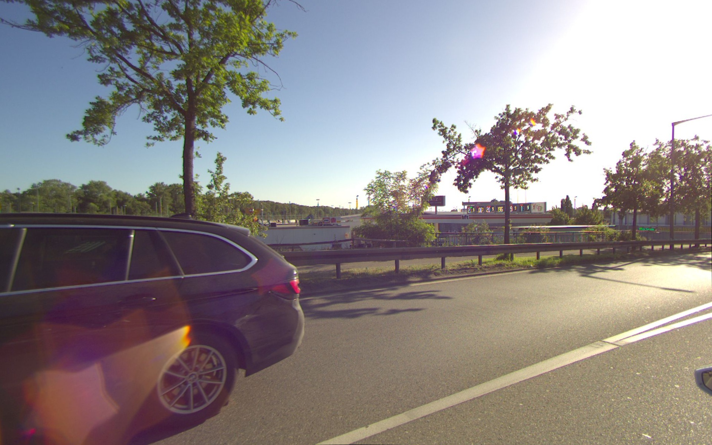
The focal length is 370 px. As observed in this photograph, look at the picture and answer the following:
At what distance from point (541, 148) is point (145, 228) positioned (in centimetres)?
1628

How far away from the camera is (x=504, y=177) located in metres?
14.8

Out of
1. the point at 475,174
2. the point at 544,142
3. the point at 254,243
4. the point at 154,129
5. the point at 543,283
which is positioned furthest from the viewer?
the point at 475,174

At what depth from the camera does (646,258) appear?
1791cm

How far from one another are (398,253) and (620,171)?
21.1 m

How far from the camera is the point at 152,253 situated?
287cm

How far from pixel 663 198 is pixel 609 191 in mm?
11883

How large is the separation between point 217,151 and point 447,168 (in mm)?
8736

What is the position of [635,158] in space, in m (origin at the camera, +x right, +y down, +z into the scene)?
(16.57, -3.84, 21.87)

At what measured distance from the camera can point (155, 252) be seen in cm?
286

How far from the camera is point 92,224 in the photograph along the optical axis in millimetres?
2779

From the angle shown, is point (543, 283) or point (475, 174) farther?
point (475, 174)

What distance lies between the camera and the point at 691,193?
92.8ft

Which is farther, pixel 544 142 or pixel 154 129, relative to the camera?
pixel 544 142

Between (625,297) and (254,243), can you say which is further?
(625,297)

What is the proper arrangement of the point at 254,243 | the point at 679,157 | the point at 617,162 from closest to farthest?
the point at 254,243
the point at 617,162
the point at 679,157

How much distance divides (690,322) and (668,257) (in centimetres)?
1616

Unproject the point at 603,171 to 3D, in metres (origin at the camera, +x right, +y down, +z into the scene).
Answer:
(14.93, -3.14, 22.23)

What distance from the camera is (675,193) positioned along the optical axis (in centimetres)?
2927

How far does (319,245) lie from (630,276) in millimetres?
11923

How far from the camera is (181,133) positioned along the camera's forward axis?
7.42 meters

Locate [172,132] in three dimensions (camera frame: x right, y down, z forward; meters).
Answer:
(-4.31, -2.05, 8.43)

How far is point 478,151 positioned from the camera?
15.1m
